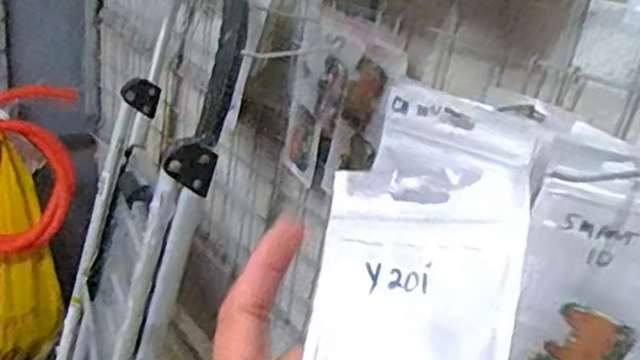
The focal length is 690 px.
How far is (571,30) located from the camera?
0.531 m

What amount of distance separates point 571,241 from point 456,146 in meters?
0.094

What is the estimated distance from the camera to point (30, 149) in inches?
49.83

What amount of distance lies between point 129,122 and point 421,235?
783 mm

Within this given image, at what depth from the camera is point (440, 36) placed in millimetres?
619

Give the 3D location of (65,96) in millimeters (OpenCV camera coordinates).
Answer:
(-506, -170, 1317)

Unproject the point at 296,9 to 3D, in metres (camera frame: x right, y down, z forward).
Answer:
(-0.031, -0.186, 0.786)

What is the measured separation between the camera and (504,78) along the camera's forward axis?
22.68 inches

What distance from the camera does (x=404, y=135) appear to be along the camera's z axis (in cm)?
50.8

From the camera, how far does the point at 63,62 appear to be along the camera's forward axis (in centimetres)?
130.1

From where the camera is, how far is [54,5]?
126.4 centimetres

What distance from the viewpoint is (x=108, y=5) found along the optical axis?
4.095 ft

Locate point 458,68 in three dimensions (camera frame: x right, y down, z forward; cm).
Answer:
(10.7, -9.0, 61.4)

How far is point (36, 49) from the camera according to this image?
4.176 feet
